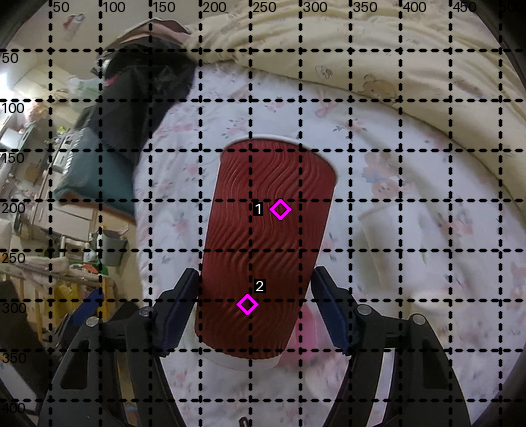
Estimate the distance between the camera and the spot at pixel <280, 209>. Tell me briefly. Roughly 3.9 in.
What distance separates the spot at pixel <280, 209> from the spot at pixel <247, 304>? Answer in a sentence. It comes to 2.0 in.
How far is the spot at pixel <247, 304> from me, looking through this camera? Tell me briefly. Close to 3.8 in.
